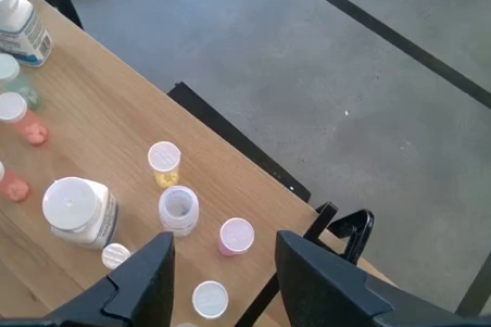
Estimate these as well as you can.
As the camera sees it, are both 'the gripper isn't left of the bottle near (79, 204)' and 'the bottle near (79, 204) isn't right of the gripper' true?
yes
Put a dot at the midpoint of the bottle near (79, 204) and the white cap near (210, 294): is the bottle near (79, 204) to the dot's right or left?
left
